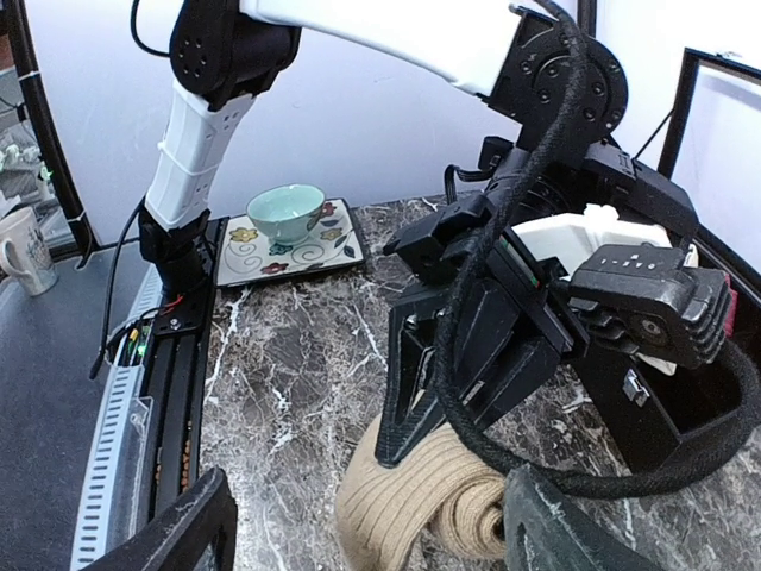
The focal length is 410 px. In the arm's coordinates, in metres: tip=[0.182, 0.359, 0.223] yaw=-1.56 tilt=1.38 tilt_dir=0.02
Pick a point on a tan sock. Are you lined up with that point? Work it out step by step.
Tan sock: pixel (442, 488)
Spot straight below the gripper: (377, 543)
Offset right in the image ≈ 0.021 m
Offset up in the image ≈ 0.012 m
Image right, in the arm's axes = (cos(yaw), sin(yaw)) = (cos(-1.56), sin(-1.56)) = (0.011, -1.000)
Image up, in the arm's axes = (-sin(yaw), cos(yaw)) = (1.000, 0.011)
Move = offset right × image right + offset up × image up = 0.021 × (0.011, -1.000) + 0.012 × (1.000, 0.011) = (0.012, -0.021) m
New position = tip + move = (0.182, 0.359) + (0.012, -0.021) = (0.194, 0.338) m
Length of the move = √(0.012² + (-0.021)²) = 0.024 m
Lined up (within 0.02 m)? 0.024 ≥ 0.02, so no
